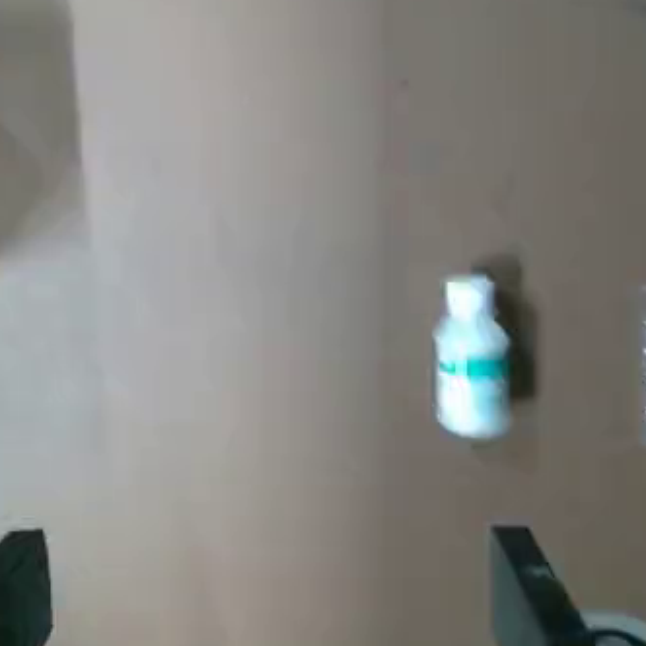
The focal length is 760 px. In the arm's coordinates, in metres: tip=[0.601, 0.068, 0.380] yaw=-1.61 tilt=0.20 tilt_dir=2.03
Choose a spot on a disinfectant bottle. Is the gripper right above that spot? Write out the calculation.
Disinfectant bottle: pixel (473, 345)
Where the gripper would land: (401, 235)
Error right in the picture ≈ 0.050 m
Error up in the picture ≈ -0.063 m
Picture right, in the arm's axes = (cos(yaw), sin(yaw)) = (cos(-1.61), sin(-1.61)) = (-0.039, -0.999)
Picture up, in the arm's axes = (-sin(yaw), cos(yaw)) = (0.999, -0.039)
Move = error right * picture right + error up * picture up = 0.050 * (-0.039, -0.999) + (-0.063) * (0.999, -0.039) = (-0.065, -0.047) m
New position = tip + move = (0.601, 0.068) + (-0.065, -0.047) = (0.536, 0.021) m
Distance to move = sqrt((-0.065)^2 + (-0.047)^2) = 0.080 m
Lined up (within 0.02 m)? 0.080 >= 0.02, so no
